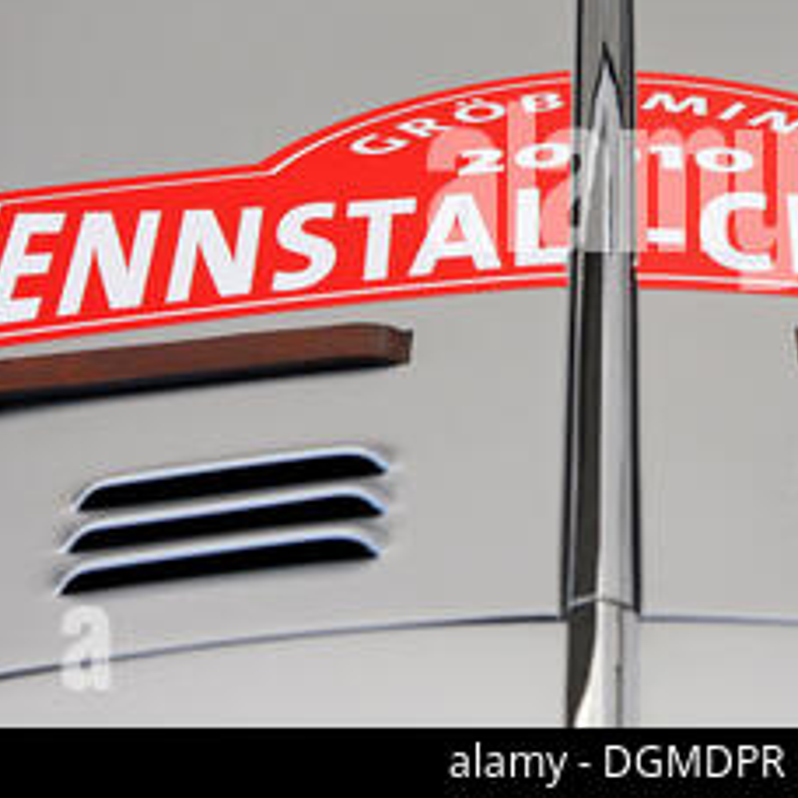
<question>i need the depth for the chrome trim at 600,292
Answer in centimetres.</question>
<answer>The camera is 98.9 centimetres from the chrome trim at 600,292.</answer>
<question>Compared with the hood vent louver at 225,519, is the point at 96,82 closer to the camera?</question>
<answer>No.</answer>
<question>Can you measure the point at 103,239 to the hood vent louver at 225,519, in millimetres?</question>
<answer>Roughly 147 millimetres in a straight line.</answer>
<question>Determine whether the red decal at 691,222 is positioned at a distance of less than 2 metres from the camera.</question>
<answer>Yes.</answer>
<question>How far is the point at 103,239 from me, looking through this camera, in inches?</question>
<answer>Somewhere near 40.2 inches.</answer>
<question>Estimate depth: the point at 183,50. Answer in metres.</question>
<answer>The depth is 1.113 metres.</answer>
